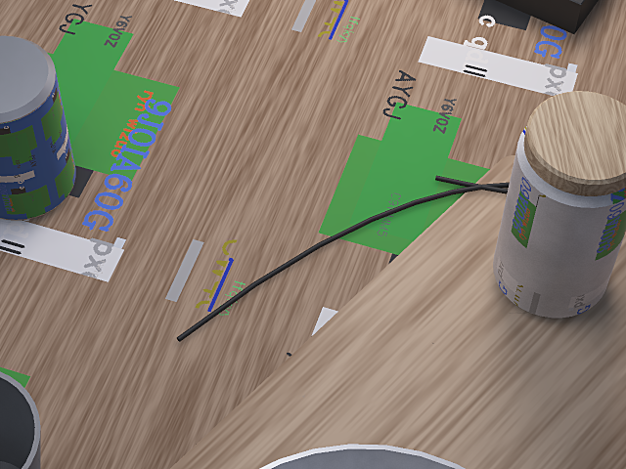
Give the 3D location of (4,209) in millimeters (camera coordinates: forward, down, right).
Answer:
(929, -17, -207)

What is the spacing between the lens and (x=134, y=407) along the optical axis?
862 mm

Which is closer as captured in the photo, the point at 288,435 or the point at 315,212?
the point at 288,435

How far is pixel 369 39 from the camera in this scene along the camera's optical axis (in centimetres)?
104.4

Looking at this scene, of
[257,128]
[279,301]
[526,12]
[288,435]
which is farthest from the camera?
[526,12]

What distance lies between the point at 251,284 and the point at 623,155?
10.20 inches

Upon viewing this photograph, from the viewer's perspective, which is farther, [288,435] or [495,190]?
[495,190]

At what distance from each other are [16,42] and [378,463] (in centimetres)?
35.4

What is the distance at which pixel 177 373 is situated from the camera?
87.6 centimetres

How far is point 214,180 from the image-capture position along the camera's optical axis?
96.5cm

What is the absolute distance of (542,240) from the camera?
0.84 m

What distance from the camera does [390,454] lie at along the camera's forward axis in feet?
2.62

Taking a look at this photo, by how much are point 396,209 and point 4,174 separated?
26.3 centimetres

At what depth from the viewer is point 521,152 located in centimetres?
81.8

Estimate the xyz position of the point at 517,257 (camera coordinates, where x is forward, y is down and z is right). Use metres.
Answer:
(0.866, 0.014, 0.128)

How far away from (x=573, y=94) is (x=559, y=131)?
1.21 inches

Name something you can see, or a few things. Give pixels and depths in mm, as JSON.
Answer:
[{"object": "jar", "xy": [564, 205], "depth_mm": 801}]

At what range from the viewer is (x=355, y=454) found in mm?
799
